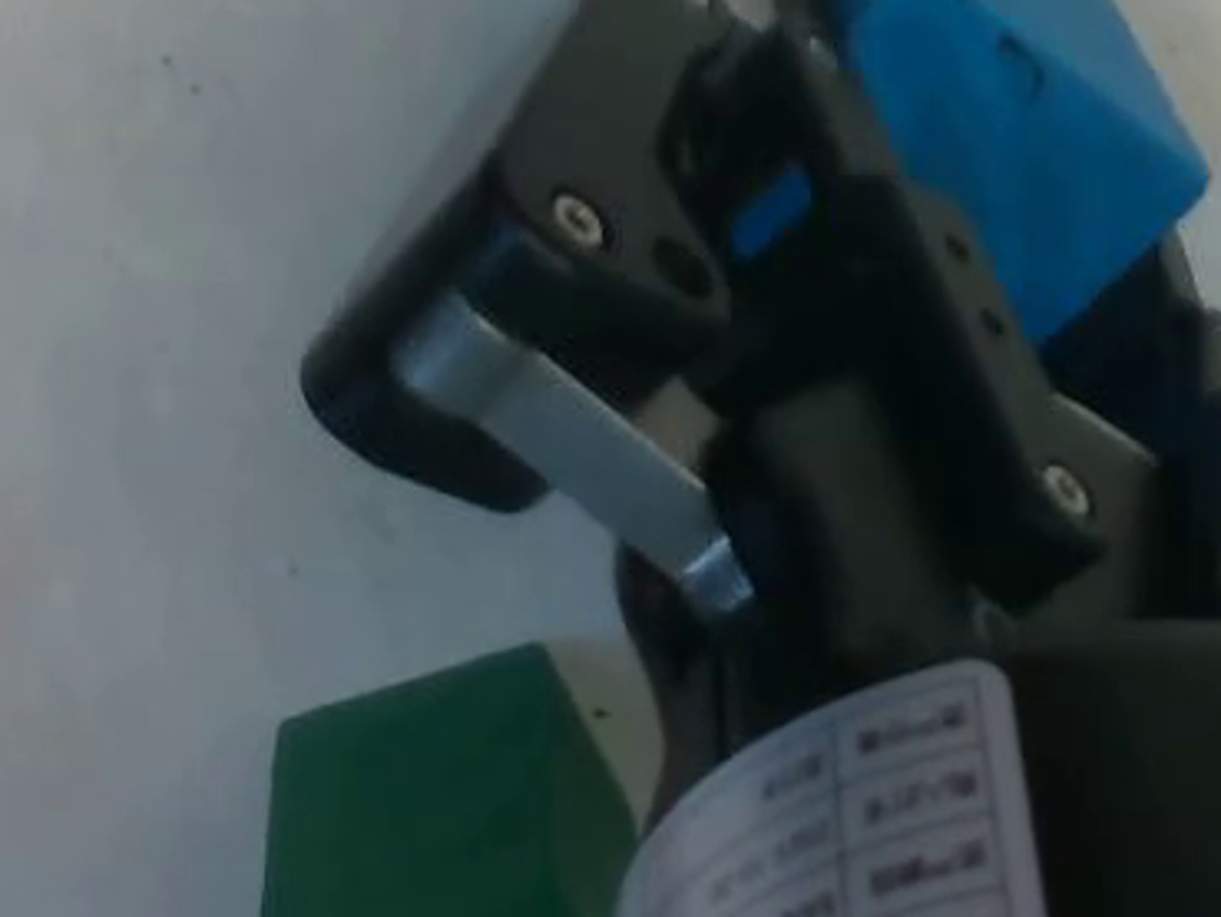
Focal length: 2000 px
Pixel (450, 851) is thirty-seven millimetres above the table.
